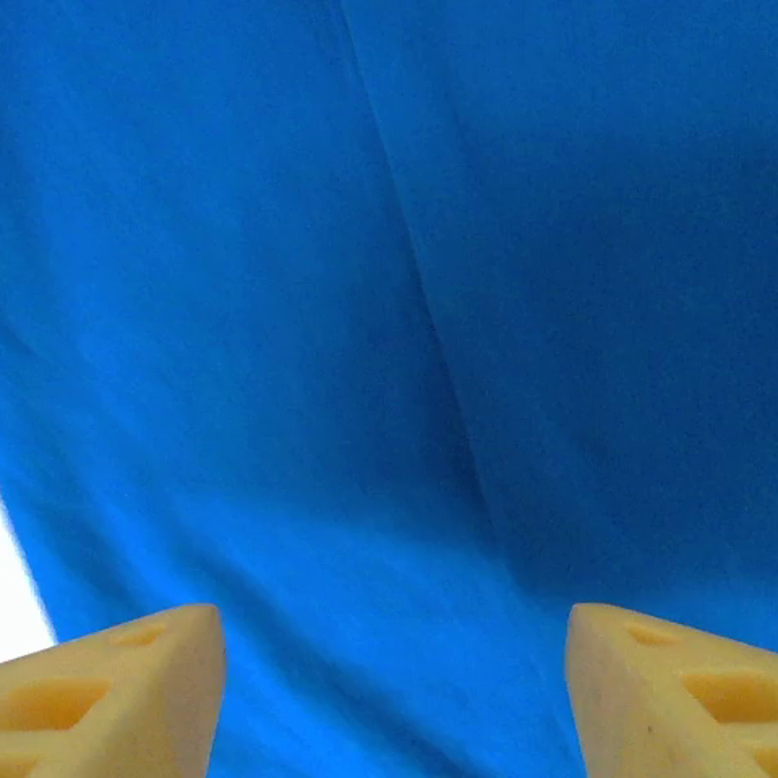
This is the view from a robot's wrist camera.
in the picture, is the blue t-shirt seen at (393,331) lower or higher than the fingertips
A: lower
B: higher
B
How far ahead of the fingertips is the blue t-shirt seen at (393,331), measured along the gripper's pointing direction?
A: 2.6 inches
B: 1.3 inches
A
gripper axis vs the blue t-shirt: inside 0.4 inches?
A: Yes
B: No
B
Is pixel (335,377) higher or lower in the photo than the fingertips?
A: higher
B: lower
A
